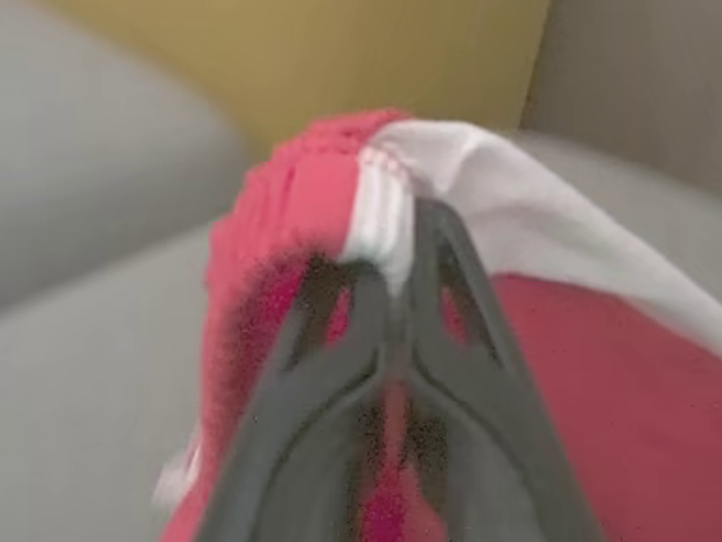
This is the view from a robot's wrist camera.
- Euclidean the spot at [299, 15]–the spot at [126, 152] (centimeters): 18.4
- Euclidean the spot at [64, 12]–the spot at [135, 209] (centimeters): 37.4
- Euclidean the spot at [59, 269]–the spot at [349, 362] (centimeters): 51.3
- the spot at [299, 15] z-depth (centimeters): 69.8
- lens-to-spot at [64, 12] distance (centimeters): 87.5
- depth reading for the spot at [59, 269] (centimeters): 56.0
